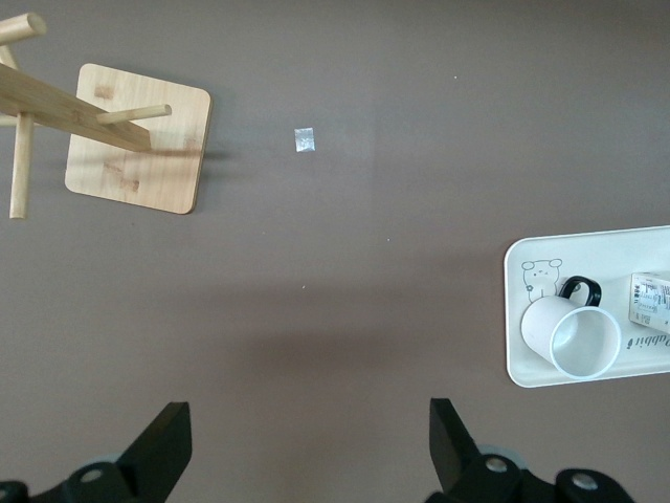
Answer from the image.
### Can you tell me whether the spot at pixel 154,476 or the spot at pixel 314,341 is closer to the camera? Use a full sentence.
Depth-wise, of the spot at pixel 154,476 and the spot at pixel 314,341, the nearer is the spot at pixel 154,476.

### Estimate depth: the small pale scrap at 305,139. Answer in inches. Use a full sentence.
In this image, the depth of the small pale scrap at 305,139 is roughly 20.8 inches.

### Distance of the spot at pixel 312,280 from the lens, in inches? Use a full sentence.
The distance between the lens and the spot at pixel 312,280 is 21.7 inches.

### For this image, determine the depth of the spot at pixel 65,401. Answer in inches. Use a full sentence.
In camera coordinates, the spot at pixel 65,401 has a depth of 21.7 inches.

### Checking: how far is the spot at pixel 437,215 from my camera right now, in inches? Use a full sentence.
The estimated depth of the spot at pixel 437,215 from the camera is 21.7 inches.

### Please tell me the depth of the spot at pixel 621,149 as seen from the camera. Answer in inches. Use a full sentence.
Measured from the camera, the spot at pixel 621,149 is 21.9 inches away.

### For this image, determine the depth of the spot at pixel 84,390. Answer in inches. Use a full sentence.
From where the picture was taken, the spot at pixel 84,390 is about 21.7 inches away.

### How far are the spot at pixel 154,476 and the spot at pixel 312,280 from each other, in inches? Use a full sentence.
The distance separating the spot at pixel 154,476 and the spot at pixel 312,280 is roughly 17.1 inches.

